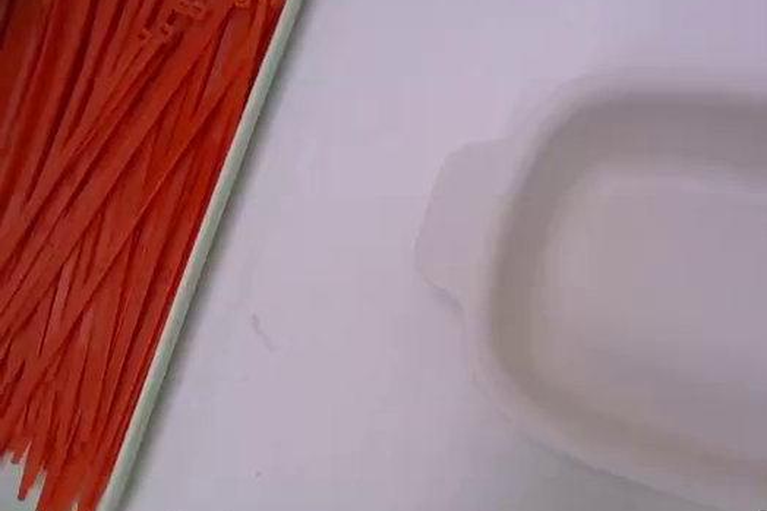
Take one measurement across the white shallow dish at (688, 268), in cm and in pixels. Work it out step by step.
Physical size ~ 14.8 cm
Edges: (676, 81), (676, 494)
Apparent size = 494 - 81 = 413 px
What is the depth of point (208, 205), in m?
0.265
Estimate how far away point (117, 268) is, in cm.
26.4
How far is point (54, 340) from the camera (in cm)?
26.1
